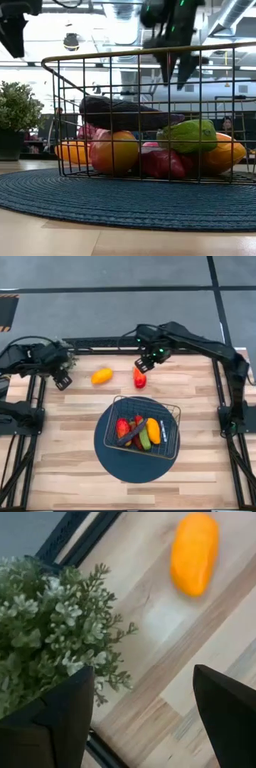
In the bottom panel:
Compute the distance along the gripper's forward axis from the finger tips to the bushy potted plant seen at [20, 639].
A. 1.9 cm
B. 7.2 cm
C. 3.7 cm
B

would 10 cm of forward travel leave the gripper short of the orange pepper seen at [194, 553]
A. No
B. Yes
B

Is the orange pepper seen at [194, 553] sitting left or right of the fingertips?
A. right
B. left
A

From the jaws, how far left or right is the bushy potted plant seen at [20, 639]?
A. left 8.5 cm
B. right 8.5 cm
A

